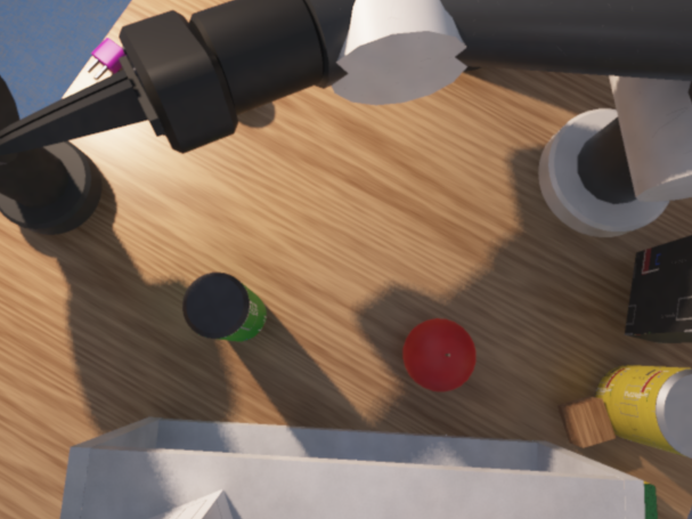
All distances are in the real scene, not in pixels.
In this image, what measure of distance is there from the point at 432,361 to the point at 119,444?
0.892 ft

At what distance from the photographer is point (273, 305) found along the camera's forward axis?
556 mm

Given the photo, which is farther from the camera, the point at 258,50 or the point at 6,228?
the point at 6,228

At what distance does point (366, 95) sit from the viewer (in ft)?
1.372

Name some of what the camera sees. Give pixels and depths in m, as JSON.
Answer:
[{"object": "block", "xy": [586, 421], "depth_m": 0.519}, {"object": "can", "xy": [658, 407], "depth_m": 0.447}, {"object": "charger", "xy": [106, 57], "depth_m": 0.576}]

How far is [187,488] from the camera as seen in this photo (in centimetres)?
36.5

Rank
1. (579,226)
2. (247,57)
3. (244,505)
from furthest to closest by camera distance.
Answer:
(579,226), (244,505), (247,57)

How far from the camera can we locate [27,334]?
54.1 centimetres

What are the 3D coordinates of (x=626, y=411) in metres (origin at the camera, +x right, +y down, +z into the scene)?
(0.256, 0.139, 0.491)

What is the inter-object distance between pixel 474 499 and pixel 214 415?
10.81 inches

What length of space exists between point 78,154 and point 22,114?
2.998ft

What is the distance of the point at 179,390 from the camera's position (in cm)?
53.8

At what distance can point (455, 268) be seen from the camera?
1.869 ft

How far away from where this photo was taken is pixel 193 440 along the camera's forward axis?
1.697ft

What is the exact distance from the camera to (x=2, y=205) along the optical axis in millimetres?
527

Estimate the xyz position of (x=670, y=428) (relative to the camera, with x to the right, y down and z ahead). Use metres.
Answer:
(0.267, 0.139, 0.442)

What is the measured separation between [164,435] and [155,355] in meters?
0.079

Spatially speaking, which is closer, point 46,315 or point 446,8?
point 446,8
